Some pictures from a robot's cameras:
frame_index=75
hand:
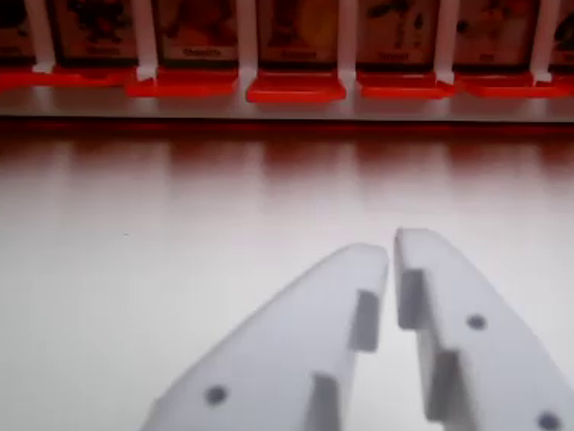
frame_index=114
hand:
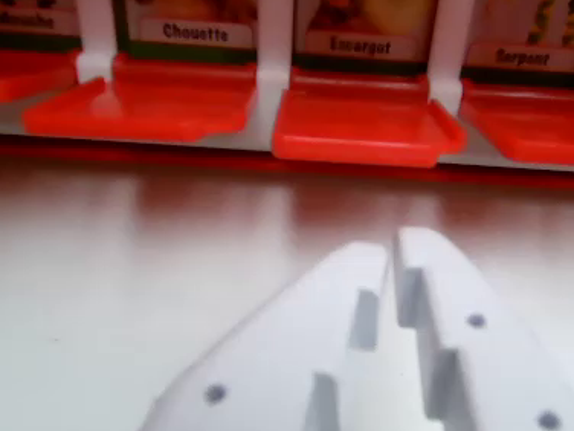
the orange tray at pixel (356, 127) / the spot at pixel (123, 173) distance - 6.0 centimeters.
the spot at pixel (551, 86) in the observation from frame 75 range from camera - 15.1 centimeters.
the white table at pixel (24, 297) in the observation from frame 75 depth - 16.8 centimeters.
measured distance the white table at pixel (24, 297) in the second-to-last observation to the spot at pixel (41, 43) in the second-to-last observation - 7.8 centimeters.
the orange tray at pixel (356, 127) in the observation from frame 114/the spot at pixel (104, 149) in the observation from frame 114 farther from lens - The spot at pixel (104, 149) in the observation from frame 114.
